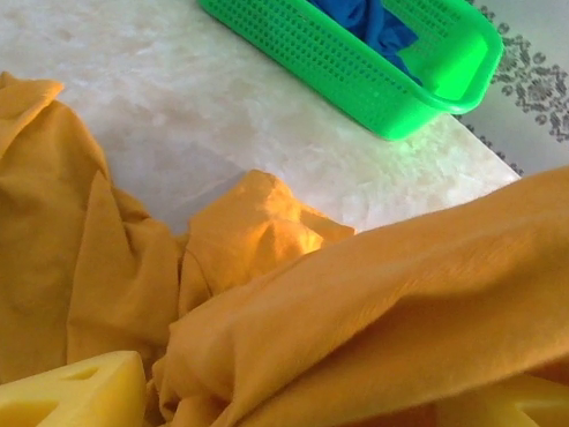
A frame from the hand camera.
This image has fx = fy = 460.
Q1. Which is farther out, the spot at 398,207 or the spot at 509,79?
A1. My answer is the spot at 509,79.

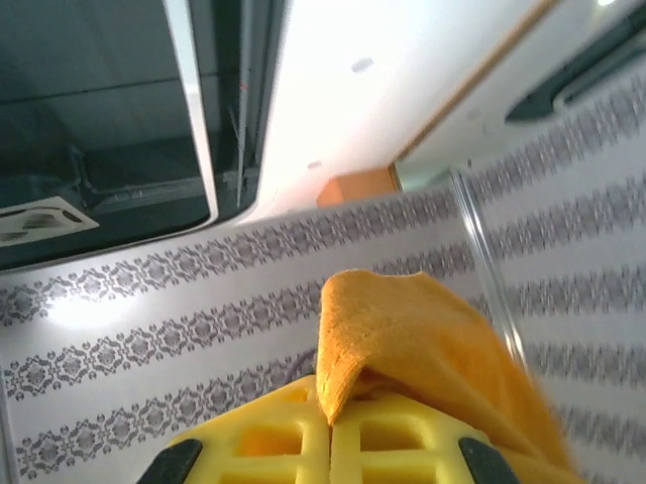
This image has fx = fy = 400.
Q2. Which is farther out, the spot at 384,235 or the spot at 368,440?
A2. My answer is the spot at 384,235.

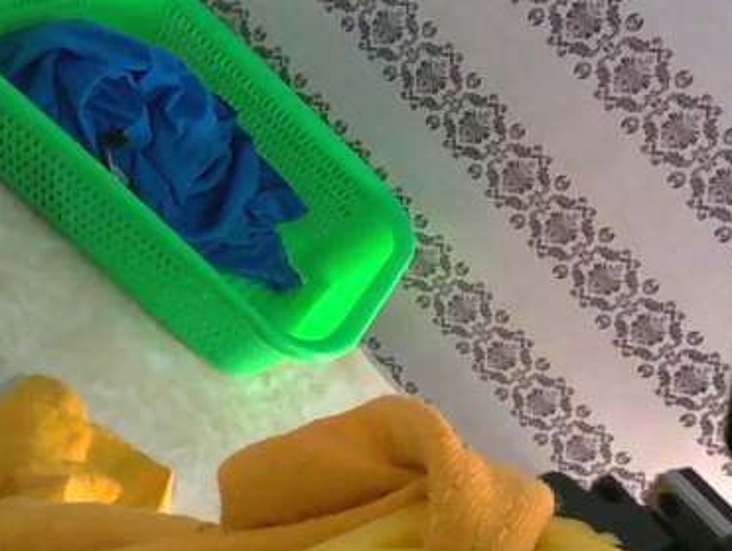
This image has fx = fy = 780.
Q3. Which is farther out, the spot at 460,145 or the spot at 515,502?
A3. My answer is the spot at 460,145.

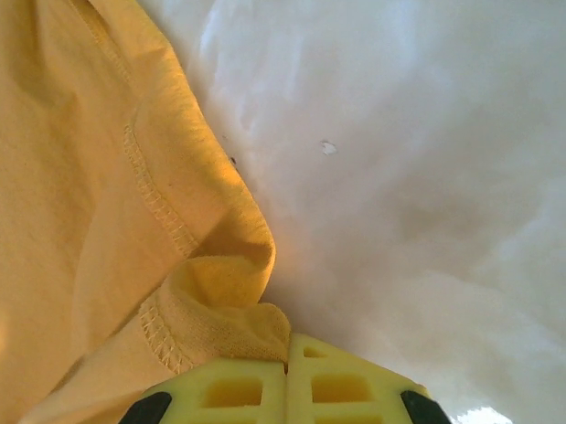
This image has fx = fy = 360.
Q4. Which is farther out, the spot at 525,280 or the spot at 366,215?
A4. My answer is the spot at 366,215.

